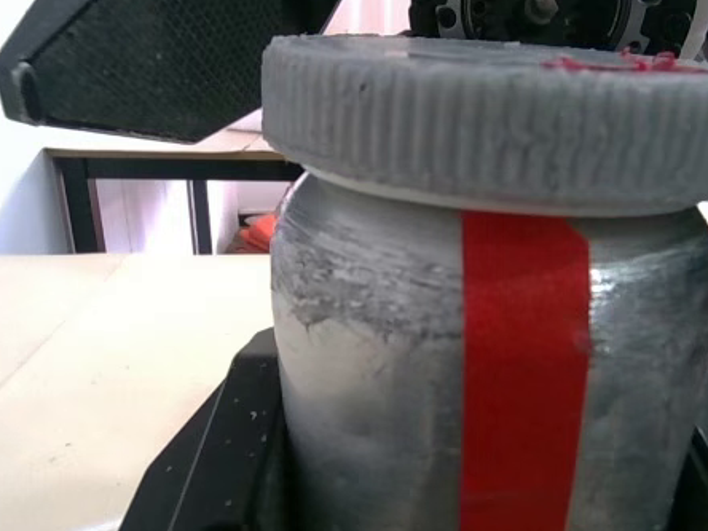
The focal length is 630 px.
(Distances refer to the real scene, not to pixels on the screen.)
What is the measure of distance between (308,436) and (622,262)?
35 millimetres

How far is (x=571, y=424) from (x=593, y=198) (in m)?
0.020

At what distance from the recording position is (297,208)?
64 millimetres

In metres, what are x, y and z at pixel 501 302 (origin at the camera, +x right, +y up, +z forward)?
(0.013, -0.003, 0.053)

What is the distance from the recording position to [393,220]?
56 millimetres

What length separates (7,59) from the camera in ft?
0.208

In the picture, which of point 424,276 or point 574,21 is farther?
point 574,21

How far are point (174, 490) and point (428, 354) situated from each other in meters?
0.028

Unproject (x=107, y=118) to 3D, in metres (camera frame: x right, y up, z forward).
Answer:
(-0.027, 0.016, 0.072)

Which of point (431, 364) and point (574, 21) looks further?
point (574, 21)

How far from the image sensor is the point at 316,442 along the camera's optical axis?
0.063 m

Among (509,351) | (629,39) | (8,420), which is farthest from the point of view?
(8,420)

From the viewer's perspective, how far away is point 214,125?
0.088 m

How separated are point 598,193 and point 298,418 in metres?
0.037

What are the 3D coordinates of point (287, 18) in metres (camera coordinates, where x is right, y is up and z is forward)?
(-0.010, 0.038, 0.099)

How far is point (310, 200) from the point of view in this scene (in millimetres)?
62

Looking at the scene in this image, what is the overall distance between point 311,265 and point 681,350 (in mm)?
36

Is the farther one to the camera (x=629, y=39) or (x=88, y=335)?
(x=88, y=335)

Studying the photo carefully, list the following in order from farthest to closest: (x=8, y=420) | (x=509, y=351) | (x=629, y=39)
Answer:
1. (x=8, y=420)
2. (x=629, y=39)
3. (x=509, y=351)

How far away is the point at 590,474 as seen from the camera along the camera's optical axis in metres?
0.055

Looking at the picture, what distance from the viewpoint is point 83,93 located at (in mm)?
69

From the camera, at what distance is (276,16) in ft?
0.311
